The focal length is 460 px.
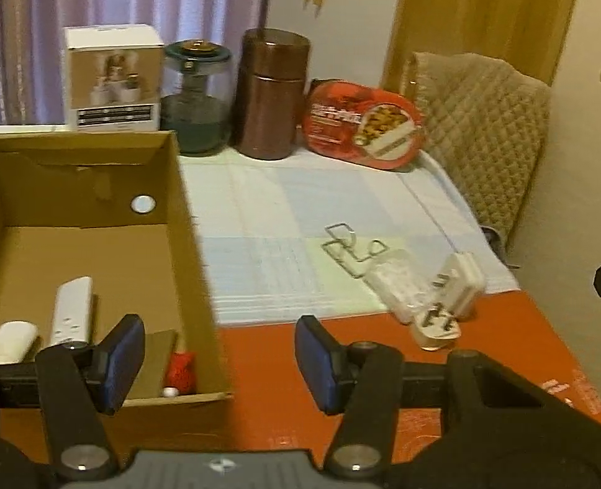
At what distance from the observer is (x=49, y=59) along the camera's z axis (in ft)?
4.253

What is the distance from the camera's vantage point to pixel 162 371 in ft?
1.239

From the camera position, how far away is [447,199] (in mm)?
762

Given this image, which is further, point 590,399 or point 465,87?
point 465,87

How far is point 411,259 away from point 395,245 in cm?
7.3

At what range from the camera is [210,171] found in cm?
68.3

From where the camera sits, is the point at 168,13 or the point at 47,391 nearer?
the point at 47,391

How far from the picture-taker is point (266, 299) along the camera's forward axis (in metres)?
0.505

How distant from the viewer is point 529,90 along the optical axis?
36.02 inches

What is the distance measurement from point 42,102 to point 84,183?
117.7 cm

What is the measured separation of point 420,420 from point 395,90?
0.659 meters

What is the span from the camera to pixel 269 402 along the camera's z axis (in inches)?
15.86

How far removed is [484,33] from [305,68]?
1.490 feet

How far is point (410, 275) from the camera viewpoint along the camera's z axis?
542mm

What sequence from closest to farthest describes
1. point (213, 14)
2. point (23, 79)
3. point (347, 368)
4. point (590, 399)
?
point (347, 368) < point (590, 399) < point (23, 79) < point (213, 14)

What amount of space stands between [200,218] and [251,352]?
220 mm

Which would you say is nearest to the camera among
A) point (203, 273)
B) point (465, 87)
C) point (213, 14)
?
point (203, 273)

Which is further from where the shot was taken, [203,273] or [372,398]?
[203,273]

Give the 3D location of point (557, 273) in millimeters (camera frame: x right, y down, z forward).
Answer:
(663, 82, 1058)

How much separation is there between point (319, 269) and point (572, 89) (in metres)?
0.859

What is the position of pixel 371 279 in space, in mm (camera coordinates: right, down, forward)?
(85, 42, 549)

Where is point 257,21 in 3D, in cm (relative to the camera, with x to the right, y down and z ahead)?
(-12.7, -76.5, 146.7)

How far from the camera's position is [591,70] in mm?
888
